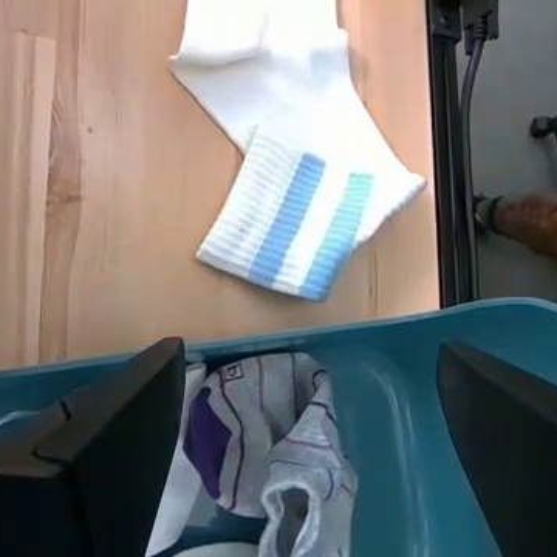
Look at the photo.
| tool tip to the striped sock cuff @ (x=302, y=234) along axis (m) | 0.170 |
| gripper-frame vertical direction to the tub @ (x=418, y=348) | down |
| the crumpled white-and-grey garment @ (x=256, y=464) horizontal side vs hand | left |
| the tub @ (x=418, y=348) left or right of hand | right |
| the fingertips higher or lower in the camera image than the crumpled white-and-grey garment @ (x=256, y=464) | higher |
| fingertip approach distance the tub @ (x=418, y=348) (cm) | 13.5 |
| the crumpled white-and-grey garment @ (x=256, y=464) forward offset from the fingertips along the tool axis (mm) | 99 |
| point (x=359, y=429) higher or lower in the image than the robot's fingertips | lower |
